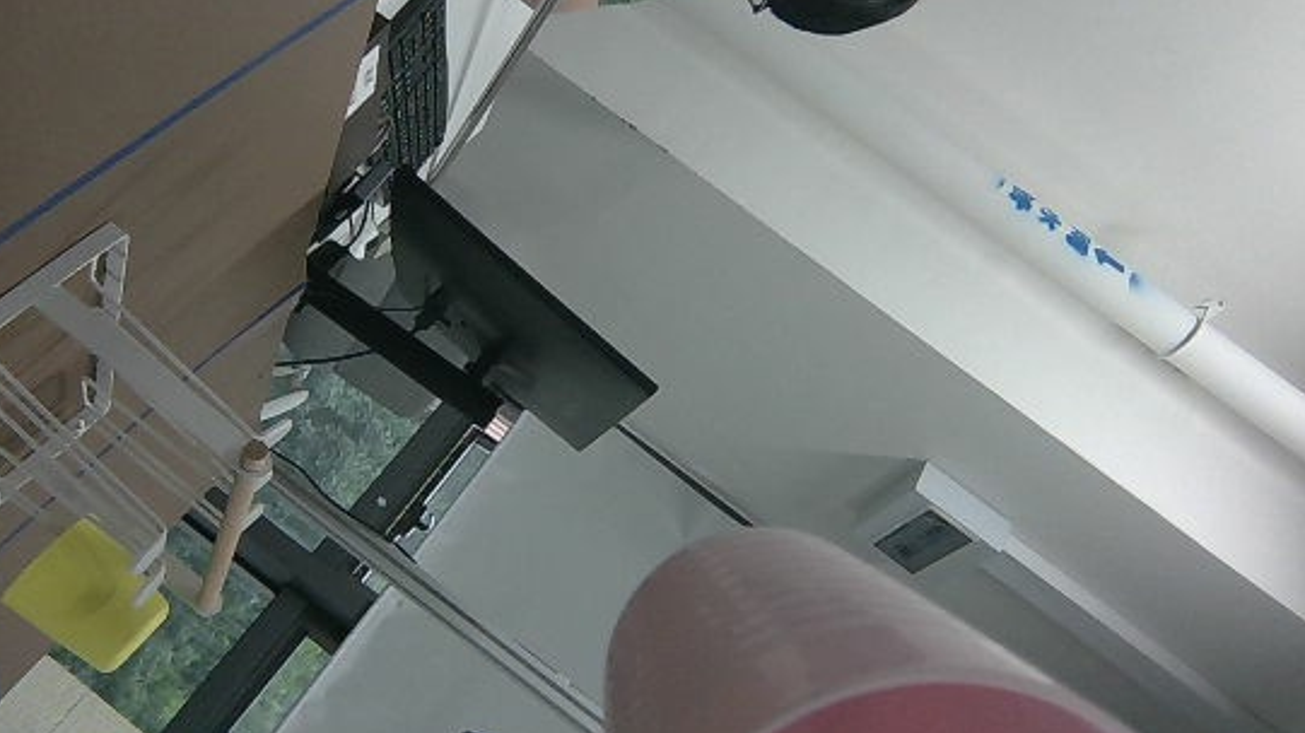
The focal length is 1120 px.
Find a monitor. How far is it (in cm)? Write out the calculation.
Location: (531, 353)
Edges: (391, 229), (613, 422)
Span in pixels = √((613 - 391)² + (422 - 229)²) = 294 px
True span ≈ 31.2 cm
Depth = focal length · true span / span in pixels = 1120 · 31.2 / 294 = 118.9 cm
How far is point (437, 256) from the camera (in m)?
1.14
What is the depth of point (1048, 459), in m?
2.40
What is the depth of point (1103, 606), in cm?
257.9
